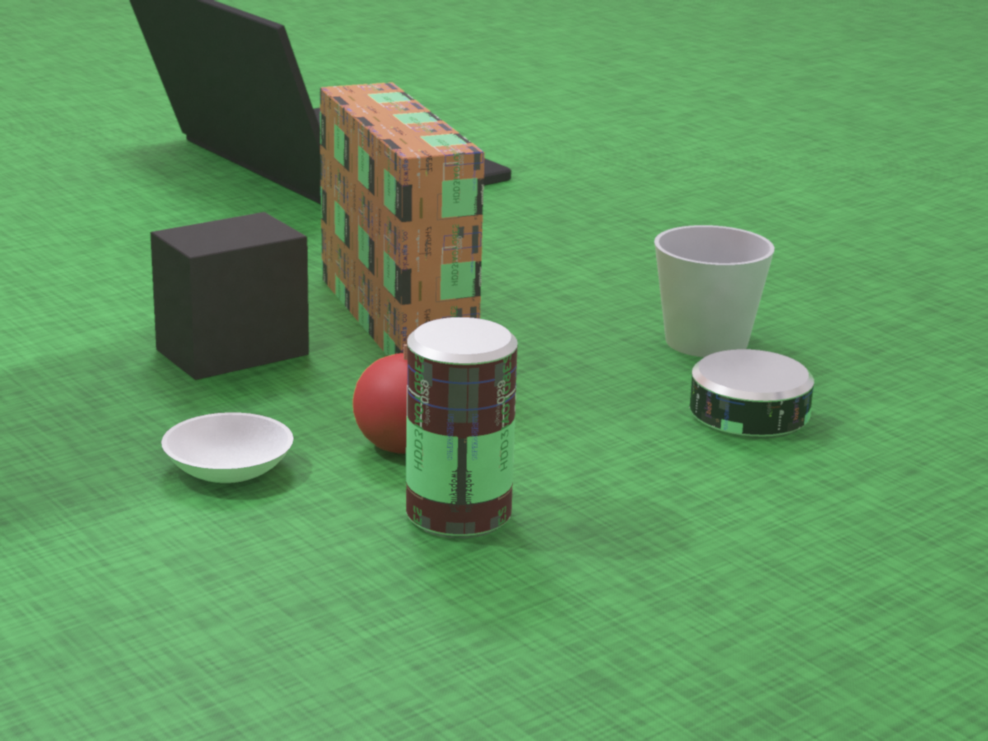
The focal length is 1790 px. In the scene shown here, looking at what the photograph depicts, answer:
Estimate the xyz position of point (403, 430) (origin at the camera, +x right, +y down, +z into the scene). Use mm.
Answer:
(-59, 39, 1169)

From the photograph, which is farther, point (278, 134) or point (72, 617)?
point (278, 134)

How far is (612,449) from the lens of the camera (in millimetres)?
1216

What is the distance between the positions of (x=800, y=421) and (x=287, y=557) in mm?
386

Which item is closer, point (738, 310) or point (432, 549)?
point (432, 549)

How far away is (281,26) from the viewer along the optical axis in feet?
5.103

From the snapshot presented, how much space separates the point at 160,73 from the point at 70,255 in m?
0.355

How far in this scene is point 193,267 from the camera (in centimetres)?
127.0

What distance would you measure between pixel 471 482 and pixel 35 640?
26.8 centimetres

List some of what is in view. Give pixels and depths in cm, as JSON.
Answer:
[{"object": "can", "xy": [460, 426], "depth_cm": 106.1}]

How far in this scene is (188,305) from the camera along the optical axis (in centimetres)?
128.5

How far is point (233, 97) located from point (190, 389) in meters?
0.505

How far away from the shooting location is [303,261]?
4.336 feet

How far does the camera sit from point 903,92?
214.9cm

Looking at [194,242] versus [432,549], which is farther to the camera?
[194,242]

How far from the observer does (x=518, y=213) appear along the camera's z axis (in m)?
1.682

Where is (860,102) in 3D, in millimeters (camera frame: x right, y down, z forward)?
(429, -314, 2100)

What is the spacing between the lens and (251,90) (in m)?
1.671
